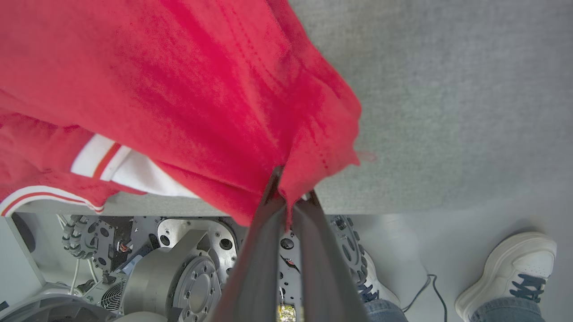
Which one is deeper in the image, the white shoe at [510, 269] or the spot at pixel [380, 126]? the white shoe at [510, 269]
How far is it from the spot at pixel [435, 36] over to the white shoe at [510, 269]? Roughly is fine. Spell it out. five hundred fifty-three millimetres
Is it the case that the spot at pixel [398, 248] is closer to the camera than the spot at pixel [466, 93]? no
which one closer to camera, the spot at pixel [435, 36] or the spot at pixel [424, 280]? the spot at pixel [435, 36]
How far apart, point to point, are the spot at pixel [380, 126] and the spot at pixel [466, 93]? Roughly is fine. Spell it out. forty millimetres
Say how far the spot at pixel [327, 52] is from the spot at pixel [108, 153]. Roughly is fine. Spell it out. one hundred twenty-eight millimetres
I want to know how far the spot at pixel [108, 153] is from the camera. Roughly is fine. Spell it out. one hundred eighteen millimetres
what is distance of the spot at pixel [327, 52] to the camera
Roughly is fine. Spell it out. one hundred two millimetres
